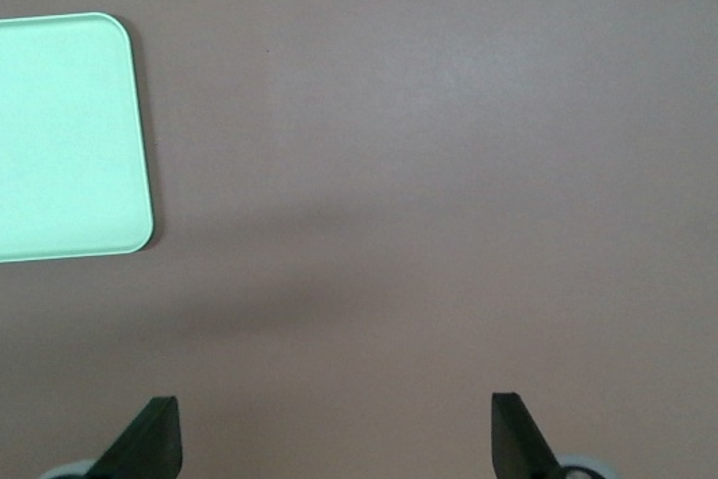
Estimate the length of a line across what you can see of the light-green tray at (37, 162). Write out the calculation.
Physical span ≈ 26.7 cm
Edges: (25, 19), (42, 258)
Span in the image = √((42 − 25)² + (258 − 19)²) = 240 px
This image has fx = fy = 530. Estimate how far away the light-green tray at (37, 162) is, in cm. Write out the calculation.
Distance from the camera = focal length × physical span / span in the image = 530 × 26.7 / 240 = 59.0 cm
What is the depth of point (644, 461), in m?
0.644
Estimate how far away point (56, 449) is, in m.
0.646
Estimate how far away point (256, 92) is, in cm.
58.5
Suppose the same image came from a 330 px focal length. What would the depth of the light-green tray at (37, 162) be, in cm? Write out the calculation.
Distance from the camera = focal length × physical span / span in the image = 330 × 26.7 / 240 = 36.7 cm
